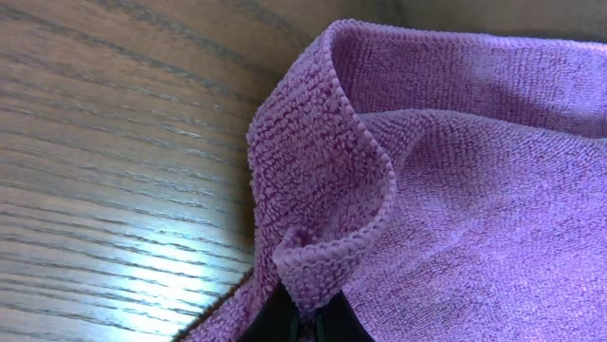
farther from camera (the surface at (77, 252) vs the surface at (365, 157)): the surface at (77, 252)
the surface at (511, 187) vs the surface at (280, 85) nearer: the surface at (280, 85)
the surface at (5, 271) z distance from camera: 113 mm
distance from the surface at (77, 252) to the surface at (211, 133): 68 mm
the surface at (505, 192) depth value: 127 mm
